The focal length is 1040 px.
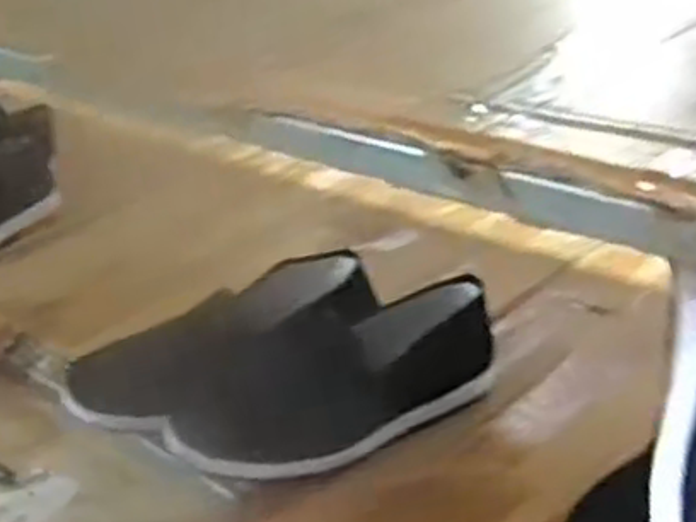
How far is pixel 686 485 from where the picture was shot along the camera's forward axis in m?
0.393

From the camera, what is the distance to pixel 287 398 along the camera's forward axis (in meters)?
0.776

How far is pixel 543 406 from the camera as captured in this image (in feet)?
2.432

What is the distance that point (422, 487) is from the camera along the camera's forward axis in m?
0.690

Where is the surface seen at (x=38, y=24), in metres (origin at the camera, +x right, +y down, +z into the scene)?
(-0.327, -0.250, 1.064)

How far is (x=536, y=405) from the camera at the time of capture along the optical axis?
0.746 meters

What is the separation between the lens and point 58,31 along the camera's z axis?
1074 millimetres

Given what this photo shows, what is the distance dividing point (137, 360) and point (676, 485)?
1.516 feet

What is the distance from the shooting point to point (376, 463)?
2.348 ft

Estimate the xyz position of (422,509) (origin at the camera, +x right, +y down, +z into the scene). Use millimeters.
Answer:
(43, 157, 675)

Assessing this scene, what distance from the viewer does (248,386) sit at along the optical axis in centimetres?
77.7

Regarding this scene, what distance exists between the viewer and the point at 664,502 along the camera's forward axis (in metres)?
0.389

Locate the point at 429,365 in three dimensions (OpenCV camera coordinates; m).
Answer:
(0.055, 0.077, 0.786)
